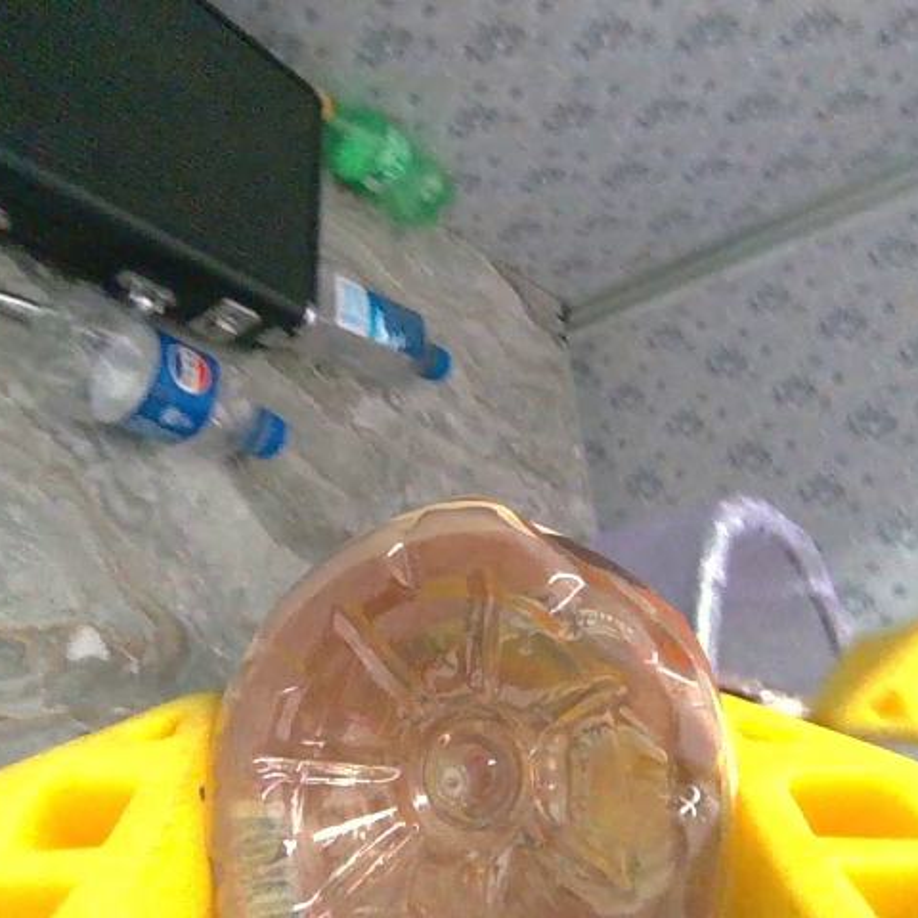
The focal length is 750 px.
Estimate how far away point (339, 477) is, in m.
0.555
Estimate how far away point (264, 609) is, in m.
0.471
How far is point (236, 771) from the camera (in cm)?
7.1
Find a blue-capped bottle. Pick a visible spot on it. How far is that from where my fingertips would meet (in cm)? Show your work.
Where the fingertips would meet: pixel (456, 742), depth ~ 9.3 cm
Blue-capped bottle: pixel (115, 371), depth ~ 36.7 cm
Ahead = object depth - fingertip depth = 36.7 - 9.3 = 27.4 cm
Right of the fingertips ~ -16.3 cm
Down from the fingertips ~ -7.8 cm
Total distance = sqrt(ahead**2 + right**2 + down**2) = sqrt(27.4**2 + (-16.3)**2 + (-7.8)**2) = 32.8 cm
